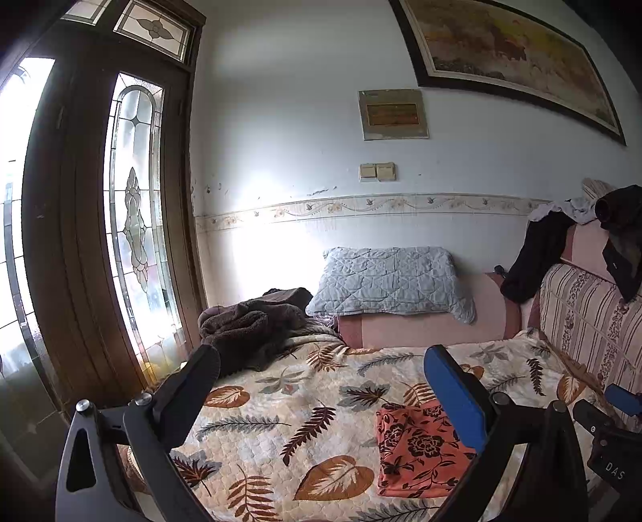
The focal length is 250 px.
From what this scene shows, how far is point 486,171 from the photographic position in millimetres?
941

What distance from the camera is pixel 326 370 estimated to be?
0.78 metres

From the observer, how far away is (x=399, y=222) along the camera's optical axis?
3.666 ft

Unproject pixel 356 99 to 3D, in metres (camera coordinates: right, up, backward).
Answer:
(0.184, 0.895, -1.005)

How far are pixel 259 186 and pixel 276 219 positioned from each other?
0.21m

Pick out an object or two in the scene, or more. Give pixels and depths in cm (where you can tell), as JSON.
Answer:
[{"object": "wooden glass door", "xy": [133, 225]}, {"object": "grey quilted pillow", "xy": [389, 279], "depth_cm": 90.1}, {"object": "leaf-patterned bedspread", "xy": [305, 406], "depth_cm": 59.8}]

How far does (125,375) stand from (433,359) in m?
1.20

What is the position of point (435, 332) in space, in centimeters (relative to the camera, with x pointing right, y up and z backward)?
(45.0, -22.0, -87.0)

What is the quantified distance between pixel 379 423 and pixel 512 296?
79.1cm

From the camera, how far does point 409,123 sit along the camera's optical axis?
982 mm

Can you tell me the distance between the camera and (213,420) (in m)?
0.54

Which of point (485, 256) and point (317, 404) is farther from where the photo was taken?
point (485, 256)

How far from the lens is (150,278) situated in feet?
3.29

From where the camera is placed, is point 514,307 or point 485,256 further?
point 485,256

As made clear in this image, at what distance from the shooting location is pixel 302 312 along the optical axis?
101.9cm

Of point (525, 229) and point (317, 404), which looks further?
point (525, 229)

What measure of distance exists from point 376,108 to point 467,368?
120.3 cm

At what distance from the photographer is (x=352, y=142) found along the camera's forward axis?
107.8cm
